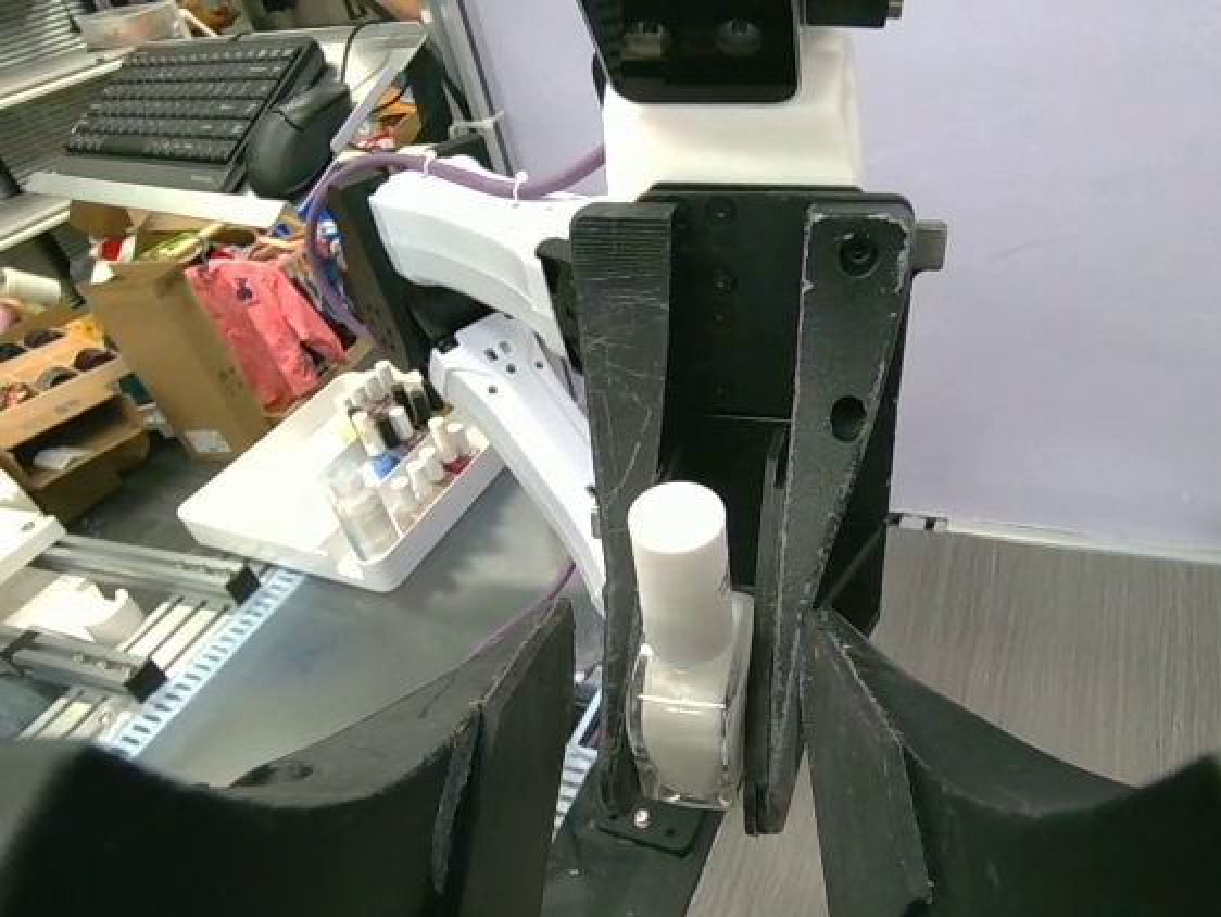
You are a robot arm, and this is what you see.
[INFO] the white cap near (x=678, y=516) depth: 5in
